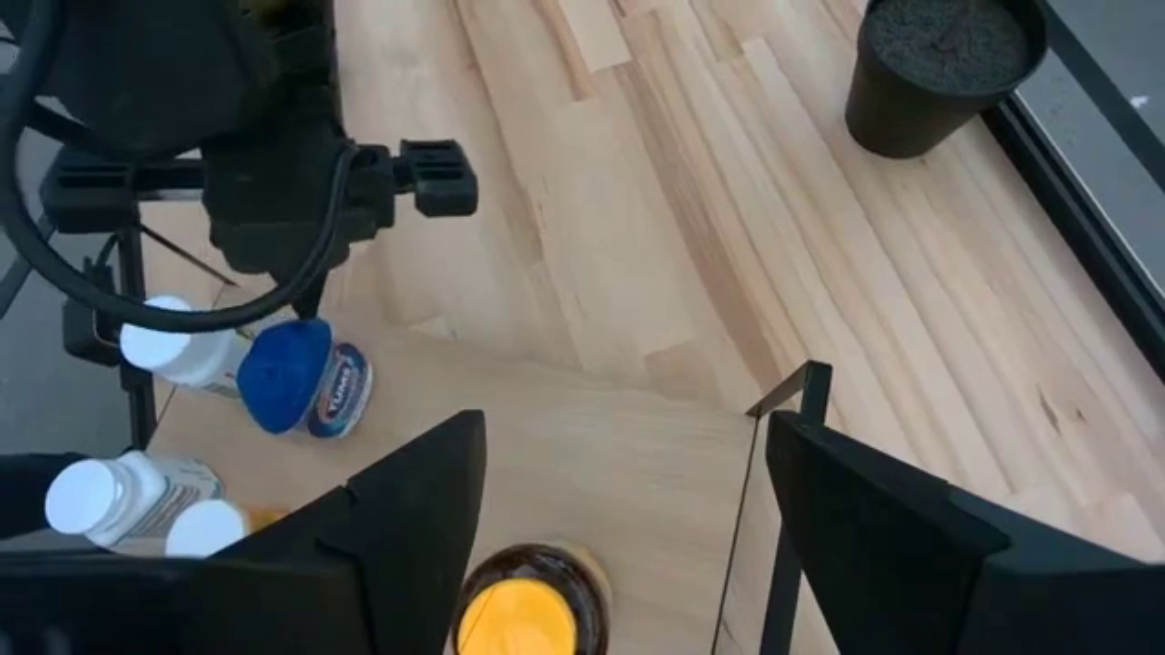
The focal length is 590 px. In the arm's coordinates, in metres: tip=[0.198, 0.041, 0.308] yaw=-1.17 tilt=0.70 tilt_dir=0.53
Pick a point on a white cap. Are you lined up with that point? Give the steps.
White cap: at (82, 490)
Going straight down, the gripper lands at: (639, 505)
Offset right in the image ≈ -0.297 m
Offset up in the image ≈ 0.002 m
Image right, in the arm's axes = (cos(yaw), sin(yaw)) = (cos(-1.17), sin(-1.17)) = (0.390, -0.921)
Image up, in the arm's axes = (-sin(yaw), cos(yaw)) = (0.921, 0.390)
Move = offset right · image right + offset up · image up = -0.297 · (0.390, -0.921) + 0.002 · (0.921, 0.390) = (-0.114, 0.274) m
Goal = tip + move = (0.198, 0.041) + (-0.114, 0.274) = (0.084, 0.315) m
Distance to move = √((-0.114)² + 0.274²) = 0.297 m
Lined up (within 0.02 m)? 0.297 ≥ 0.02, so no
